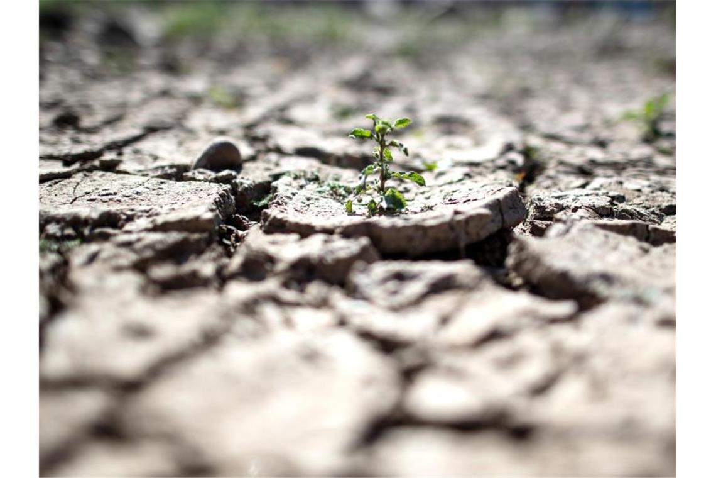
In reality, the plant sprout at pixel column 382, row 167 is 33 millimetres wide.
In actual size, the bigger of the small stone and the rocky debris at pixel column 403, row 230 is the rocky debris.
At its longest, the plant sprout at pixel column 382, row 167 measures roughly 50 millimetres.
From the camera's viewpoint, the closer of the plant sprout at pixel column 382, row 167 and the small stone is the plant sprout.
